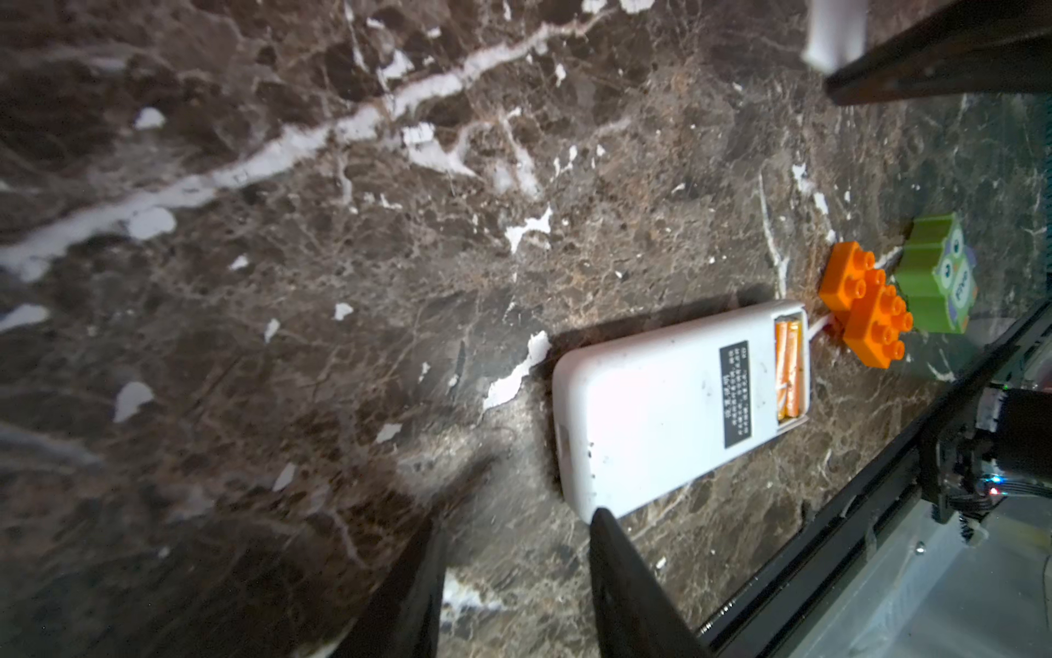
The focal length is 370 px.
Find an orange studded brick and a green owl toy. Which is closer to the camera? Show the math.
Orange studded brick: at (864, 307), depth ≈ 19.2 cm
Green owl toy: at (938, 278), depth ≈ 22.7 cm
Compare the depths: 19.2 < 22.7
Closer to the camera: orange studded brick
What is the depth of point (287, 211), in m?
0.091
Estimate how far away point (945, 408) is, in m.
0.284
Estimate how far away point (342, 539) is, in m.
0.100
